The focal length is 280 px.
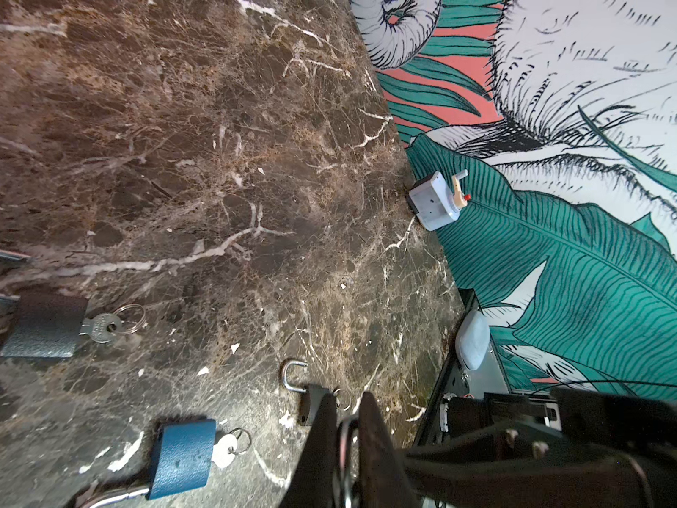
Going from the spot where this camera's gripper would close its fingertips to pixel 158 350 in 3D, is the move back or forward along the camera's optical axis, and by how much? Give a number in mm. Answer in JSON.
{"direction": "forward", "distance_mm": 109}

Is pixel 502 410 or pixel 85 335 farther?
pixel 502 410

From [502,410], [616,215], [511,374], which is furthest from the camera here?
[511,374]

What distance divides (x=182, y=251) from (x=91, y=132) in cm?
9.5

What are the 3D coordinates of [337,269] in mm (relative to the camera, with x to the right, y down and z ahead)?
(-1, 17, 353)

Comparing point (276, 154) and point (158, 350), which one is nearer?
point (158, 350)

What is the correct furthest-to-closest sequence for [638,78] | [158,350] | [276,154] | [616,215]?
[616,215] → [638,78] → [276,154] → [158,350]

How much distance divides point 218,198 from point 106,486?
0.643 feet

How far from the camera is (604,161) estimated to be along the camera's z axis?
46.0 cm

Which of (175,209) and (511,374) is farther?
(511,374)

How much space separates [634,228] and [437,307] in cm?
35.2

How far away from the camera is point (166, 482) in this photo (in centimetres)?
18.4

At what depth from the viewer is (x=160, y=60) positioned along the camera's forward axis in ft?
0.797

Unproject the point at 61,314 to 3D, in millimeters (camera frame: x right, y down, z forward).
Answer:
(-155, 31, 164)

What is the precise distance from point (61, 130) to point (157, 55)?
0.102 meters

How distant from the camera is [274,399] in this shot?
0.261 m

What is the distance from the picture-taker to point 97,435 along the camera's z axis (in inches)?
6.90

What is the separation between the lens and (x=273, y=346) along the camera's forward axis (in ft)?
0.885

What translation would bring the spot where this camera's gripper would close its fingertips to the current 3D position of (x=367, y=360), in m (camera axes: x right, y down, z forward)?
(0.034, 0.076, 0.264)

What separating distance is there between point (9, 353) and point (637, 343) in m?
0.845

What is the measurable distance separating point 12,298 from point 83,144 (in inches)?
3.90

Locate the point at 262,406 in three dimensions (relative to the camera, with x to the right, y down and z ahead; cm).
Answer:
(-6.5, 12.2, 25.2)

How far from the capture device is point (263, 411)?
251mm

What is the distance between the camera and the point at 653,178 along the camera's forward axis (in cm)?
43.6

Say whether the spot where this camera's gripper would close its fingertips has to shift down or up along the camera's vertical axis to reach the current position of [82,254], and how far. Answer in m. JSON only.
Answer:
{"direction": "up", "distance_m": 0.048}

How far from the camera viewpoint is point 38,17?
0.619 feet

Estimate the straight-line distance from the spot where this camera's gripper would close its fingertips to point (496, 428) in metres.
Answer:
0.077
